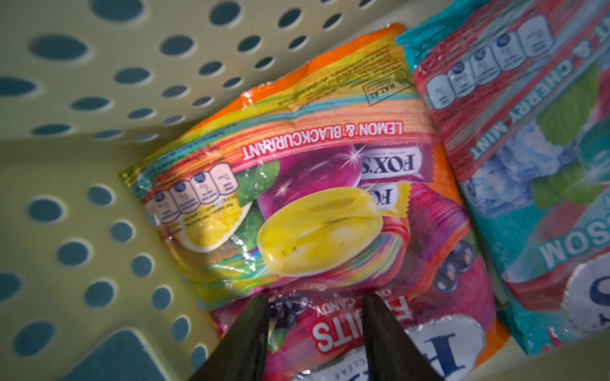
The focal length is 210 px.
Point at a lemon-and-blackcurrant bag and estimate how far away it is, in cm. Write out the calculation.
Pixel: (313, 204)
Edges: (200, 304), (455, 186)
Size in pixels = √((455 - 200)² + (304 - 186)²) = 281 px
True size ≈ 12.7 cm
Depth = focal length · true size / size in pixels = 210 · 12.7 / 281 = 9.5 cm
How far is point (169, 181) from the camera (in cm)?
9.3
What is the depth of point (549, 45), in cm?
7.7
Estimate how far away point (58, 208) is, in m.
0.068
